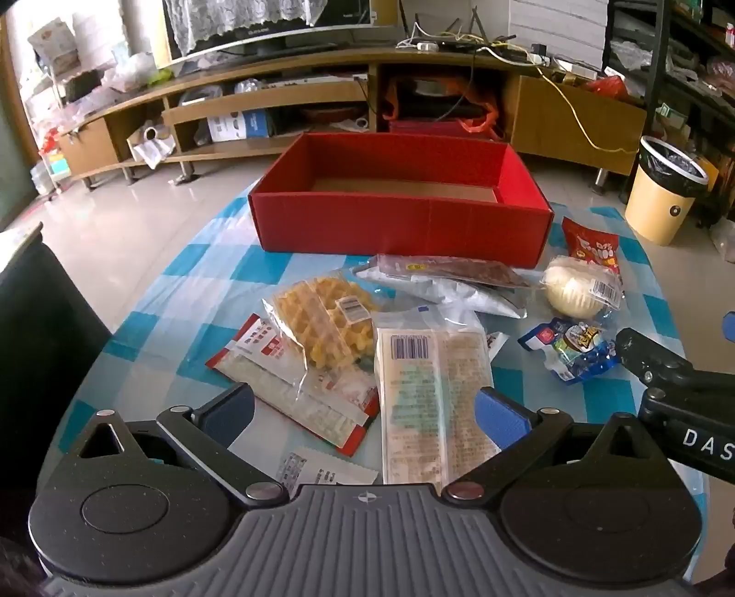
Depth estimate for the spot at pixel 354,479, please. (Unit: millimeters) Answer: around 201 millimeters
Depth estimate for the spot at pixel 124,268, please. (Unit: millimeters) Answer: around 819 millimeters
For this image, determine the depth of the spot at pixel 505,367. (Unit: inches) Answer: around 10.0 inches
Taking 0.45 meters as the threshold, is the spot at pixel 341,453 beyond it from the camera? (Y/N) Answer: N
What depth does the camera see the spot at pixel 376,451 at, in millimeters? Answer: around 217 millimeters
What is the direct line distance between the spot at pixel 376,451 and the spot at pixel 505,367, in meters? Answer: around 0.120 meters
